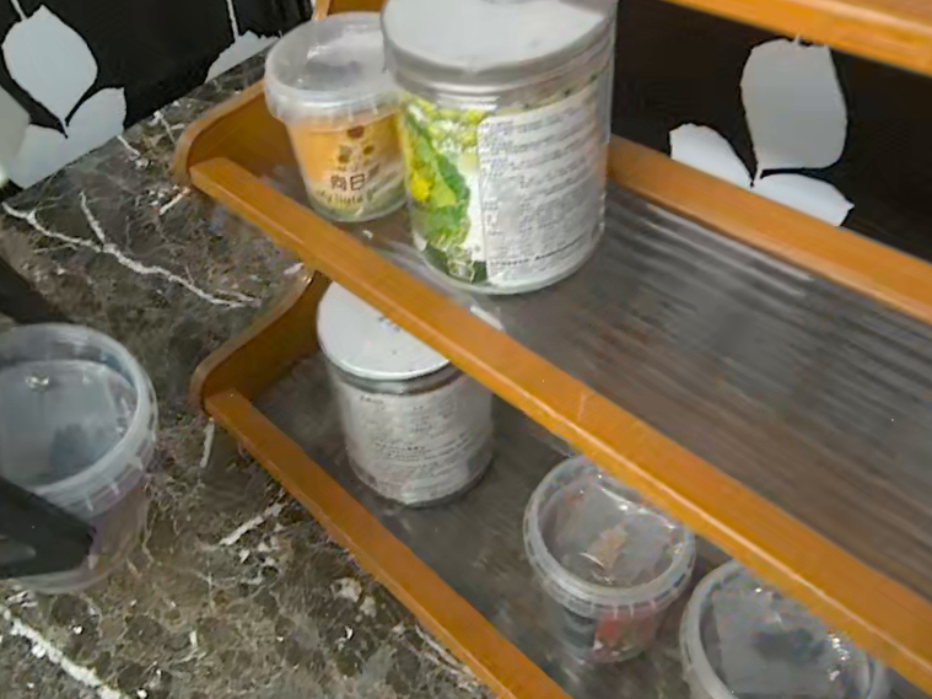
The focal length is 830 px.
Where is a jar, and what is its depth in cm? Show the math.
Location: (495, 25)
Endpoints: (403, 116), (609, 127)
Apparent span = √((609 - 403)² + (127 - 116)²) = 206 px
Actual span ≈ 7.6 cm
Depth = focal length × actual span / apparent span = 830 × 7.6 / 206 = 30.6 cm
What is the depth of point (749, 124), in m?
0.587
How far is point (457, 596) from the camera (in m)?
0.399
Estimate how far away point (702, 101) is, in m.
0.604
